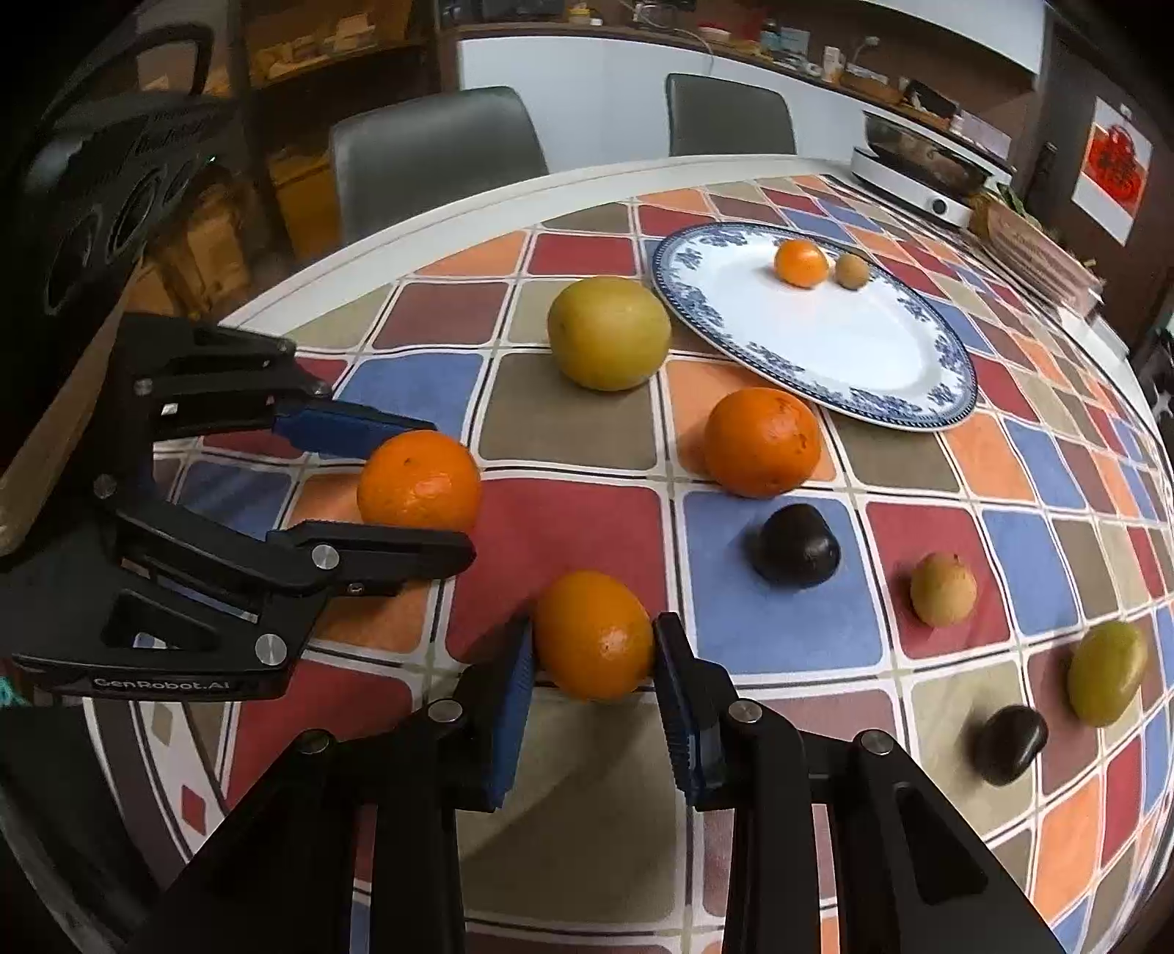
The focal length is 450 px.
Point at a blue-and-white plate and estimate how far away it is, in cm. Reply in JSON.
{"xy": [874, 352], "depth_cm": 21.6}
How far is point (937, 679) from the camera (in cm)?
11.8
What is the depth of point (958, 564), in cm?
11.9
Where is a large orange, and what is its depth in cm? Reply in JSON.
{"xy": [760, 442], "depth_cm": 13.5}
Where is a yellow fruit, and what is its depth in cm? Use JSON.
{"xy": [609, 329], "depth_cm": 15.6}
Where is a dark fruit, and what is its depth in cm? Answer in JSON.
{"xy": [797, 551], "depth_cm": 12.7}
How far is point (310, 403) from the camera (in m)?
0.12
